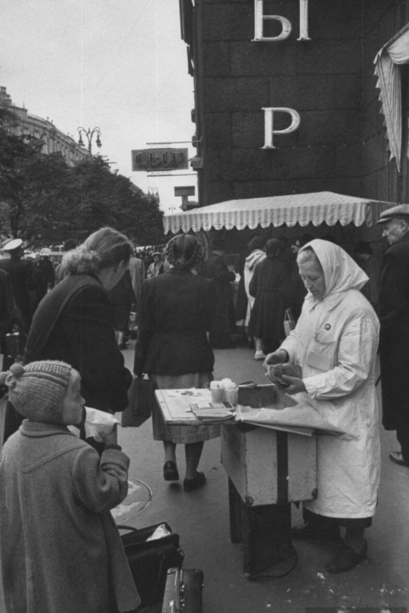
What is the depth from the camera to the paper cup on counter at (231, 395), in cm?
362.3
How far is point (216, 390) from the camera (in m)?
3.594
